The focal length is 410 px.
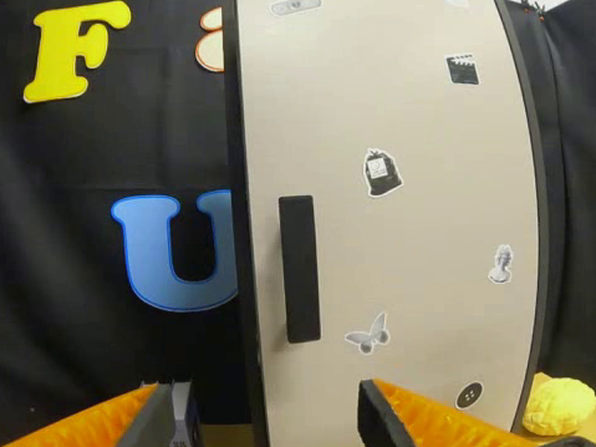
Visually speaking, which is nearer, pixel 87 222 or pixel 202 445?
pixel 202 445

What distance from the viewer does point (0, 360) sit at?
2.496ft

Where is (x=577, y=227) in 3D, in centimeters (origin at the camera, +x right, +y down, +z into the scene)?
(85.3, 2.9, 99.5)

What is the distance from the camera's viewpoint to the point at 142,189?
842 millimetres

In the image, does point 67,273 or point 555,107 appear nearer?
point 67,273

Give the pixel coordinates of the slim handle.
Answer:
(299,269)

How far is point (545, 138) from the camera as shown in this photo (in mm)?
986

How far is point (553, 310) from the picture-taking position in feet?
3.335

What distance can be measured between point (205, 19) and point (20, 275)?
2.852 ft

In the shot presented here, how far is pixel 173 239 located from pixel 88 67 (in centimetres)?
53.6

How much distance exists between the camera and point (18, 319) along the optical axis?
78.9cm

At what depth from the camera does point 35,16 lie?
772mm

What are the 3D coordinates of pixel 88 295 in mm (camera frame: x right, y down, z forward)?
(-481, 199, 823)

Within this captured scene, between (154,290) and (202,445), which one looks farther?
(154,290)

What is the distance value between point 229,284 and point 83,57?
0.735 metres

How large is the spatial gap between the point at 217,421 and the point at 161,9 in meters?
1.223

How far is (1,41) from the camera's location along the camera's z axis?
750 mm

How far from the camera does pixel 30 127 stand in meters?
0.786
